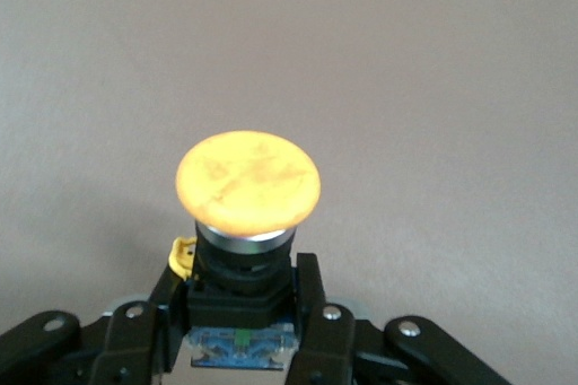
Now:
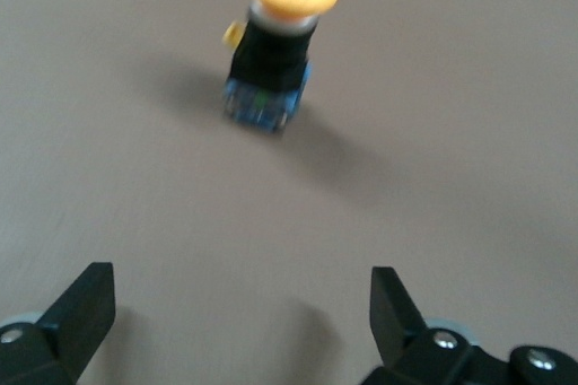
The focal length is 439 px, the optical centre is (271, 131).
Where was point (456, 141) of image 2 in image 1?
[389, 247]
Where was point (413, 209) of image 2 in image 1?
hidden
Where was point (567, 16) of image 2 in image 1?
[538, 20]
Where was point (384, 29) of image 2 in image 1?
[324, 103]
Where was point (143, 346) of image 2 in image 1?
out of view
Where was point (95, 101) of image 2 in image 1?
[35, 284]
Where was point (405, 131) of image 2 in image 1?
[339, 247]
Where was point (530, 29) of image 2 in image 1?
[490, 57]
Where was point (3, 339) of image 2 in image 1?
on the gripper
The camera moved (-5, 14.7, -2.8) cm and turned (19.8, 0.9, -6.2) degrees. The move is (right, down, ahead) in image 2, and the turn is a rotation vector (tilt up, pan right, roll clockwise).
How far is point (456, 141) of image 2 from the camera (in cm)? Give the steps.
In image 1: (389, 247)
Lens distortion: small
With the camera's turn undone = (389, 247) rotated by (-19.8, -0.9, 6.2) degrees = (377, 448)
Parallax in y = 448 − 141 = 307 px
Pixels from centre = 448 − 131 = 317 px
Depth = (focal length × move down − pixels from centre × move ahead) ÷ parallax = (439 × 14.7 − 317 × (-2.8)) ÷ 307 = (6453.3 − (-887.6)) ÷ 307 = 7340.9 ÷ 307 = 23.9 cm
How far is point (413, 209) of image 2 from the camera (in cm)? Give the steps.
In image 1: hidden, so can't triangulate
Estimated depth ≈ 20.5 cm
